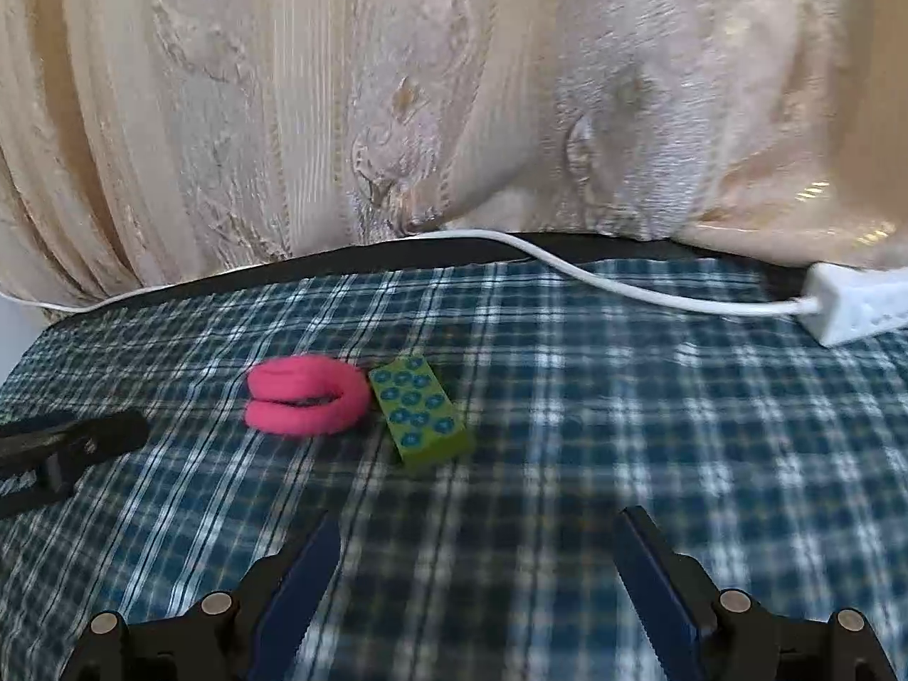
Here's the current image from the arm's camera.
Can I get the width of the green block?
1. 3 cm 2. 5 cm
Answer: 1
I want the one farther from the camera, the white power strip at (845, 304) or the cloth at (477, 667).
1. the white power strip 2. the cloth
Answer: 1
